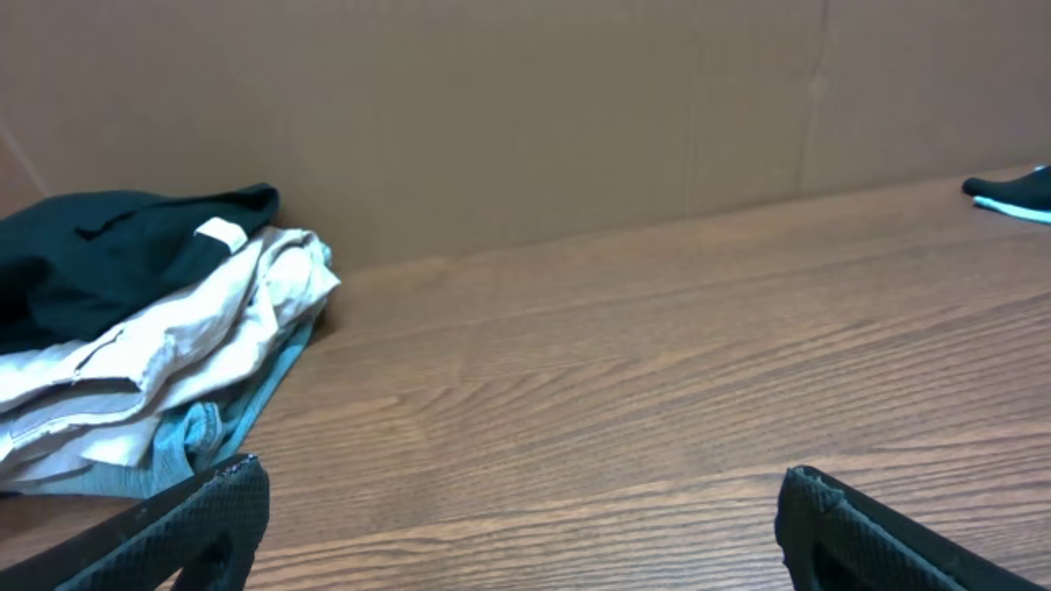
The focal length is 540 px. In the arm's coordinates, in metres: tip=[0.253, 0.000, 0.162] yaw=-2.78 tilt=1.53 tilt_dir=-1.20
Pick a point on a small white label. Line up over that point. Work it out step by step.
Small white label: pixel (217, 229)
Where the gripper would land: below the image
Gap right in the image ≈ -0.261 m
Gap up in the image ≈ 0.338 m
Image right, in the arm's axes = (cos(yaw), sin(yaw)) = (cos(-2.78), sin(-2.78)) = (-0.935, -0.354)
Image up, in the arm's axes = (-sin(yaw), cos(yaw)) = (0.354, -0.935)
Move = gap right × image right + gap up × image up = -0.261 × (-0.935, -0.354) + 0.338 × (0.354, -0.935) = (0.364, -0.224) m
Target = tip + move = (0.253, 0.000) + (0.364, -0.224) = (0.617, -0.224) m
Distance to move = √(0.364² + (-0.224)²) = 0.427 m
Lined up to begin with (within 0.02 m)? 0.427 ≥ 0.02, so no
